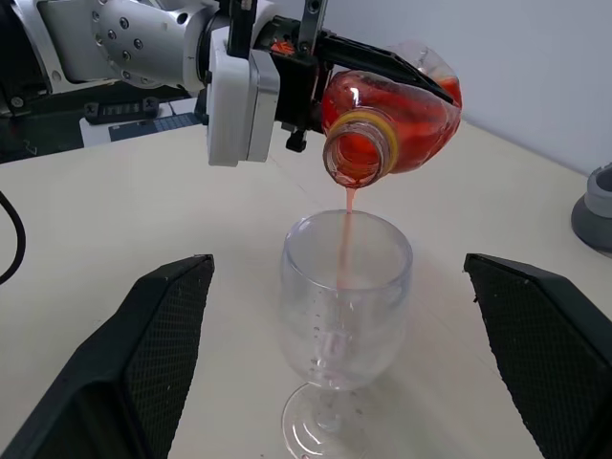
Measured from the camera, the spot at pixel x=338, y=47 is 19.8 cm away.
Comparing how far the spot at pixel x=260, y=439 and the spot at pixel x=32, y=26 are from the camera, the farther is the spot at pixel x=260, y=439.
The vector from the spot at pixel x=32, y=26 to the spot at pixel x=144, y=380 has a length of 24.2 cm.
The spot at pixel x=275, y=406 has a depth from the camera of 29.1 cm.
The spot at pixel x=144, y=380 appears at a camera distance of 6.2 cm.
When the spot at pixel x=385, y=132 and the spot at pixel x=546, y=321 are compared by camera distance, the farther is the spot at pixel x=385, y=132.
